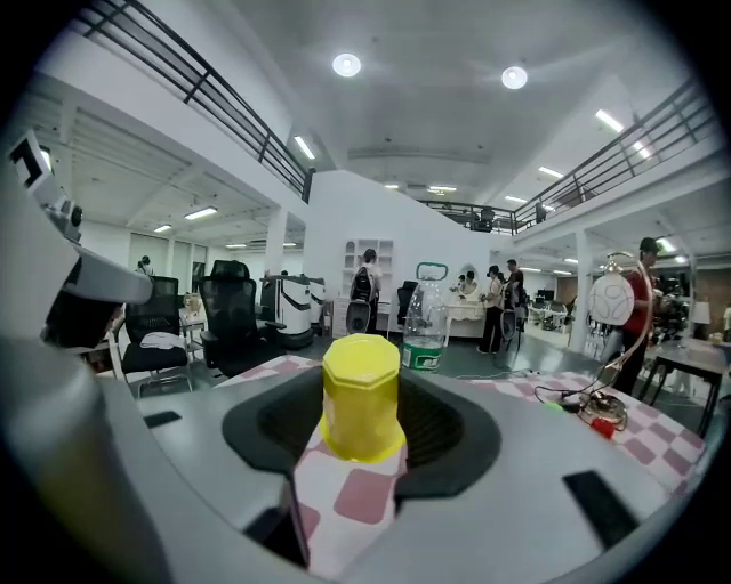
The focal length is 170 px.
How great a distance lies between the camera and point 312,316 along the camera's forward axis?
9.722ft

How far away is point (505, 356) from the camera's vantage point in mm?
2283

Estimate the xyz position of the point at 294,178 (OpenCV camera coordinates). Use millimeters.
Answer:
(-1513, -2443, 3363)

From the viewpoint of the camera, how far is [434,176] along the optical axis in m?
6.22

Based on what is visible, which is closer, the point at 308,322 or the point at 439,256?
the point at 308,322

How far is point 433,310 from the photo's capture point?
34.2 cm

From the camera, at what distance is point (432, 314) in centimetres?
34.1

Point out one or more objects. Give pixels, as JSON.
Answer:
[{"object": "upside-down yellow cup", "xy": [360, 398]}]

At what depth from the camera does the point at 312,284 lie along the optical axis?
300.1 cm

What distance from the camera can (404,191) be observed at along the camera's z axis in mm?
7024

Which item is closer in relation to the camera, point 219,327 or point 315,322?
point 219,327

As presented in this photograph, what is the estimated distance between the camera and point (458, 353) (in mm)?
2532

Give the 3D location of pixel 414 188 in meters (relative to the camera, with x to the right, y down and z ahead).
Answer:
(2.283, -4.301, 6.778)

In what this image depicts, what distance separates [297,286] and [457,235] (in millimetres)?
3127

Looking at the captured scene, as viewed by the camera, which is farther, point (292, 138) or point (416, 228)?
point (292, 138)

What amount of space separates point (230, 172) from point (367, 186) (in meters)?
2.60

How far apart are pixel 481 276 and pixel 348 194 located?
3.26 meters

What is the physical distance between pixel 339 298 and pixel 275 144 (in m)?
3.36
